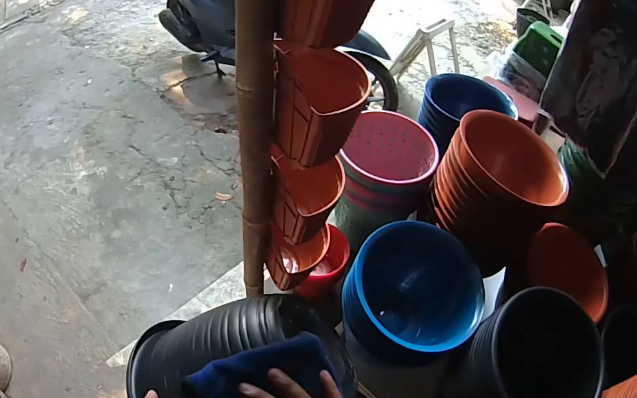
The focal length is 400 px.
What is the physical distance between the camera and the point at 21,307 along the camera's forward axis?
132.3cm

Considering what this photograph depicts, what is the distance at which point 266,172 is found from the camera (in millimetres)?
611

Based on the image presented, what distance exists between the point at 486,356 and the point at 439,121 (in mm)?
681

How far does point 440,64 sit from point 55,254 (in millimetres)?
2848

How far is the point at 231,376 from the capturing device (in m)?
0.367

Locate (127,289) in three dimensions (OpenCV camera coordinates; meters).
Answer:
(-0.803, 0.382, 1.515)

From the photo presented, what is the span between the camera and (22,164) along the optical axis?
1846 mm

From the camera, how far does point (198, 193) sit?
1886 millimetres

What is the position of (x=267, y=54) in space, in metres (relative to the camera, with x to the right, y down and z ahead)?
(-0.055, -0.170, 0.442)

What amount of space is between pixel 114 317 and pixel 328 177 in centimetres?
123.1

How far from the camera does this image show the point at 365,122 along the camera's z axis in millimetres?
1046

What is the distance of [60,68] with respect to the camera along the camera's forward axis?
2.417m

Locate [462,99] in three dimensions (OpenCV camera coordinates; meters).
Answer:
(0.459, -0.315, 1.173)

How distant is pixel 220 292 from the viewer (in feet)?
5.175

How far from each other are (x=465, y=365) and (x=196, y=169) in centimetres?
163.9

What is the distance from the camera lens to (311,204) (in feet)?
2.361

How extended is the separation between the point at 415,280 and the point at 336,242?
0.765ft
